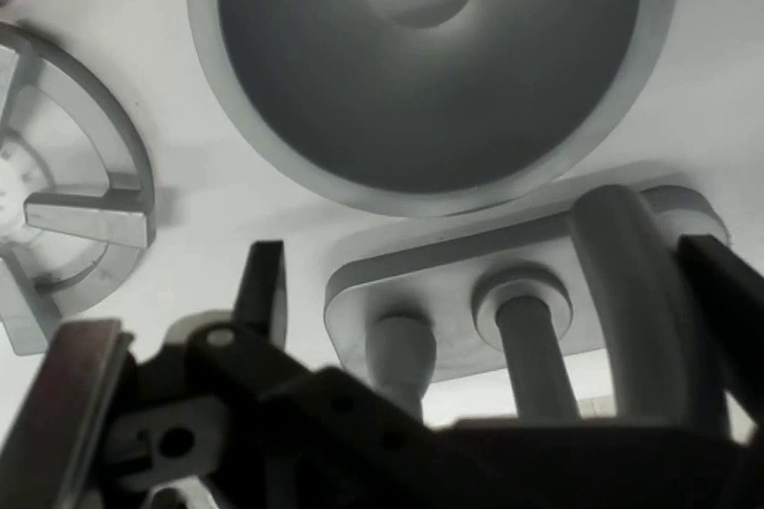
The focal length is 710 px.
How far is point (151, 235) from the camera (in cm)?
27.2
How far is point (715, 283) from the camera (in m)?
0.144
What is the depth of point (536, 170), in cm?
26.1
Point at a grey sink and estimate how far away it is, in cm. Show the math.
Location: (431, 125)
Opposite edges: (191, 30), (667, 30)
Size in pixels = 667 − 191 = 476 px
Actual size ≈ 16.0 cm
Depth = focal length × actual size / size in pixels = 710 × 16.0 / 476 = 23.9 cm
